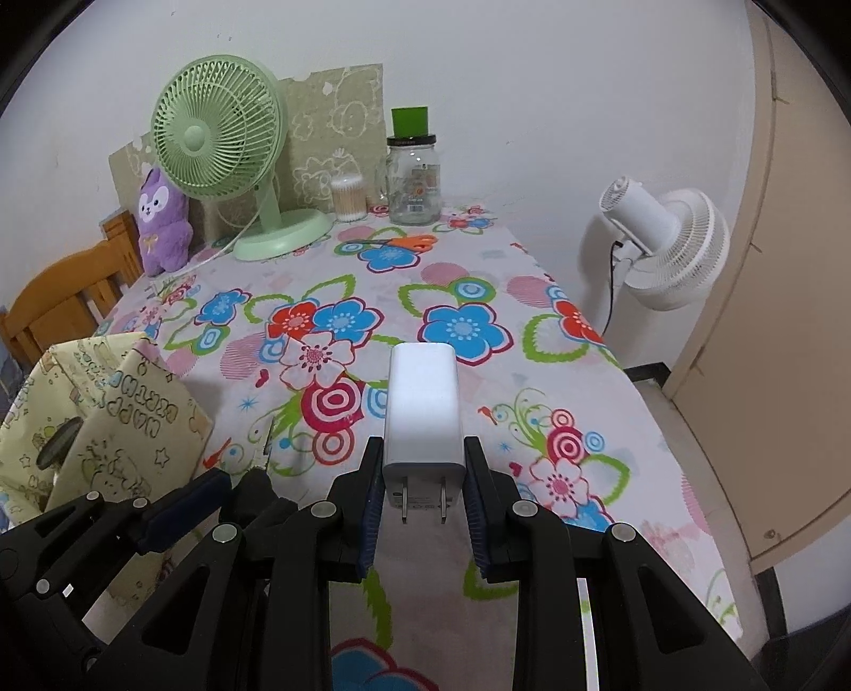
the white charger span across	3 cm
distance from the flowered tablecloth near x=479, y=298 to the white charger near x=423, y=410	23 cm
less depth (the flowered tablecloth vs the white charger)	the white charger
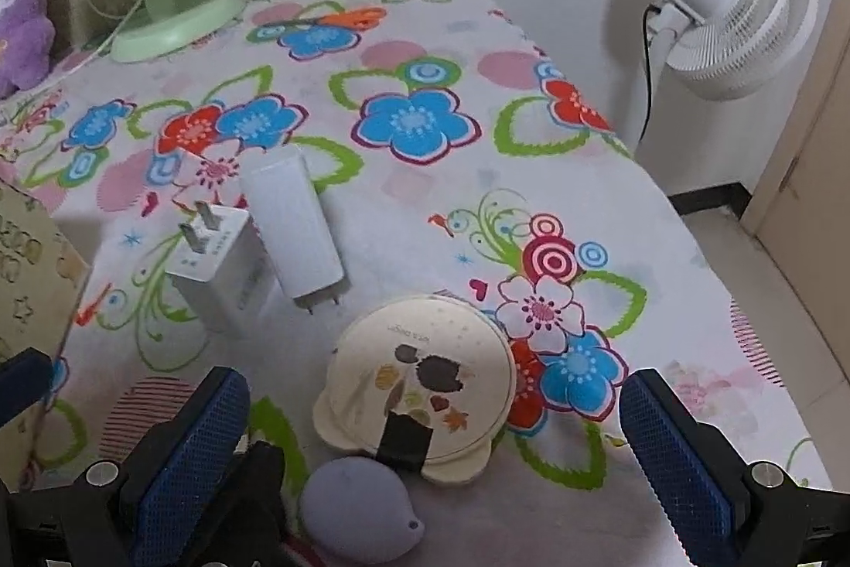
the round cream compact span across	7 cm
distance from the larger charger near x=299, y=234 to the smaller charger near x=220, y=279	4 cm
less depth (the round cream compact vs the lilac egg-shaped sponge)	the lilac egg-shaped sponge
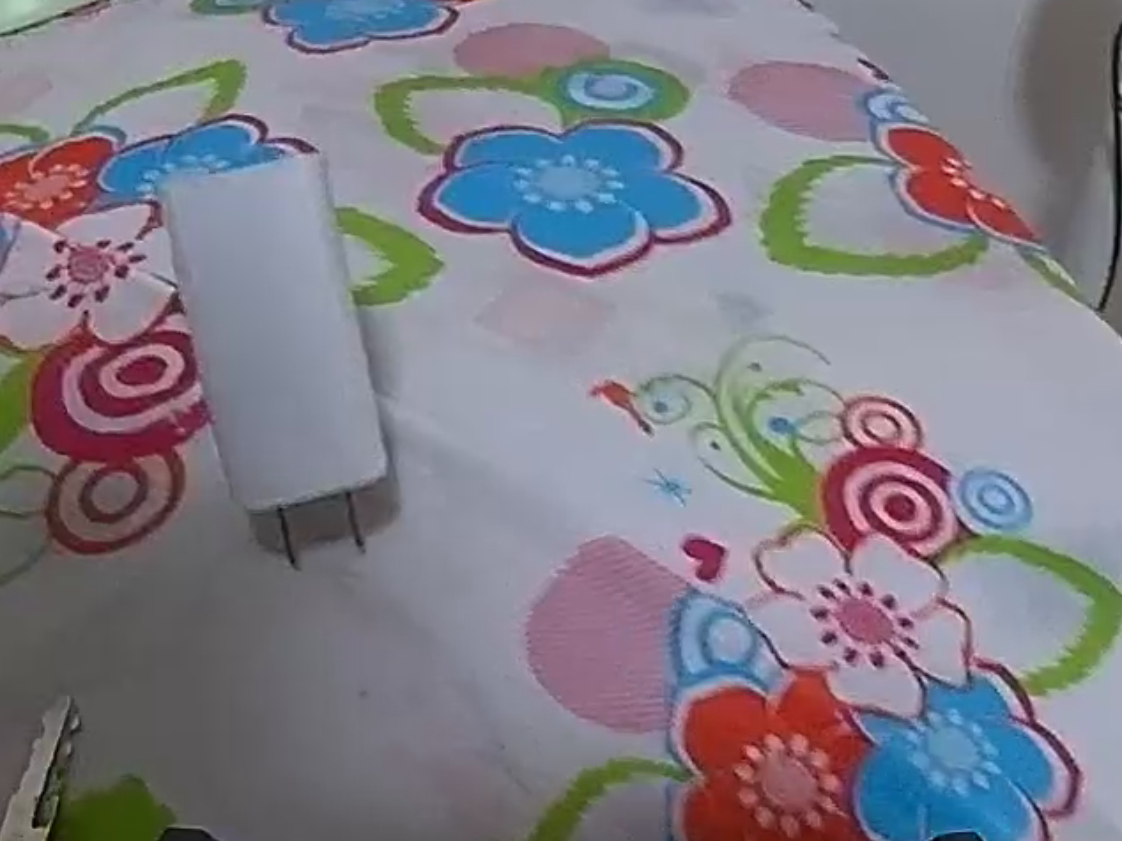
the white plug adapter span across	3 cm
